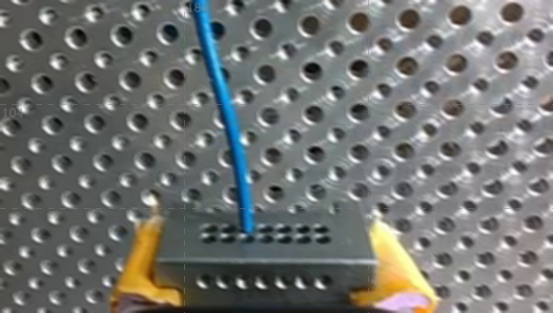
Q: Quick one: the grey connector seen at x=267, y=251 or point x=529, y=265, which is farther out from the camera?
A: point x=529, y=265
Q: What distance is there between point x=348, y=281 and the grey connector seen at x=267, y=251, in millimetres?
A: approximately 16 millimeters
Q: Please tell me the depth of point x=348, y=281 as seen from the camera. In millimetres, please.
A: approximately 115 millimeters
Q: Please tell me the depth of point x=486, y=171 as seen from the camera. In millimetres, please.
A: approximately 282 millimeters
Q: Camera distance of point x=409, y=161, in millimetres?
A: approximately 282 millimeters
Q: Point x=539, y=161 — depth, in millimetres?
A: approximately 279 millimeters
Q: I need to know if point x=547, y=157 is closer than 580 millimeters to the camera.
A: yes
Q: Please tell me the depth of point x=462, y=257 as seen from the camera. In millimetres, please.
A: approximately 304 millimeters
